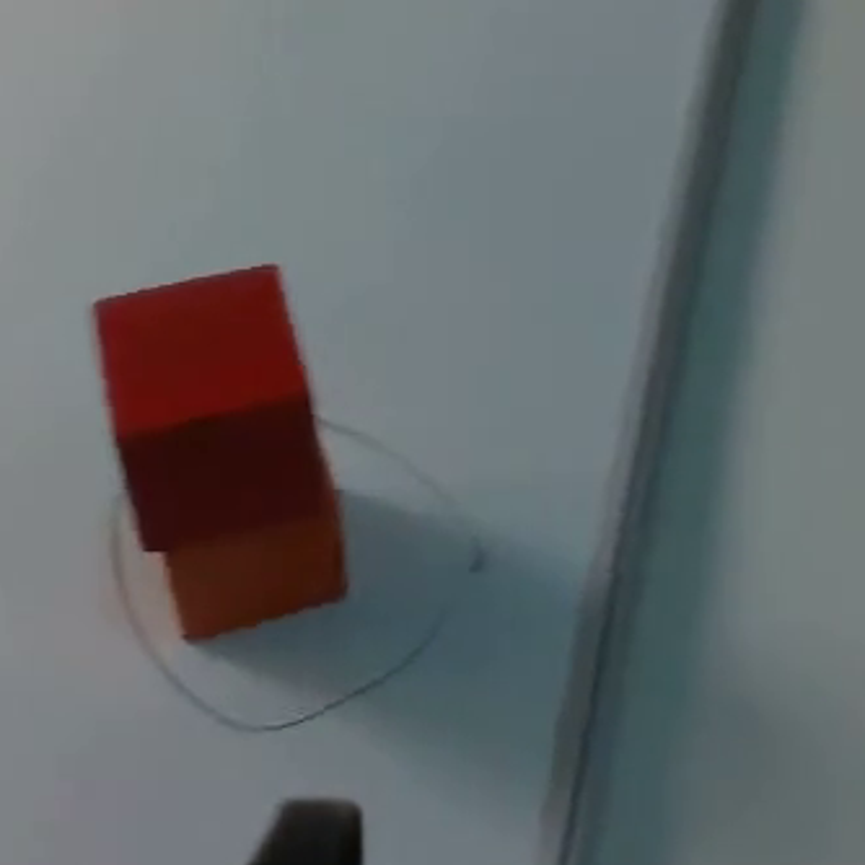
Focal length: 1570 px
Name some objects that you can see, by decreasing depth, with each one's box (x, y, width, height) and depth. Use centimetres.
1. orange cube: [163, 474, 184, 166], 44.4 cm
2. red cube: [96, 267, 233, 285], 39.8 cm

